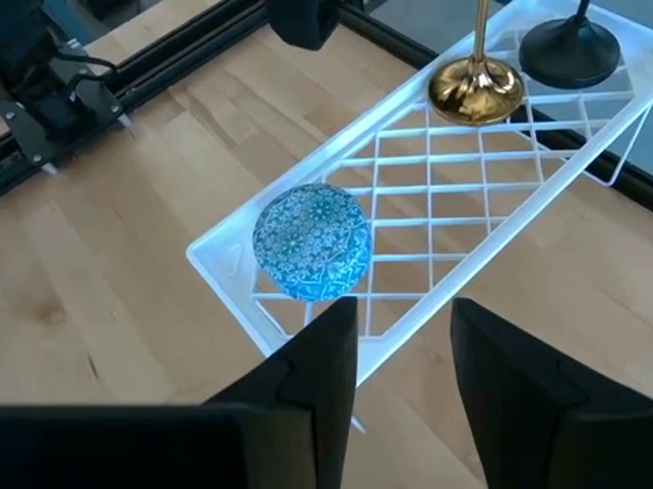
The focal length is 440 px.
how far is the blue patterned round bowl seen at (310, 235) away from the gripper tips
Report lengths in mm. Digits only. 130
which one closer to gripper, the gold holder seen at (476, 86) or the black candlestick seen at (570, 49)? gold holder
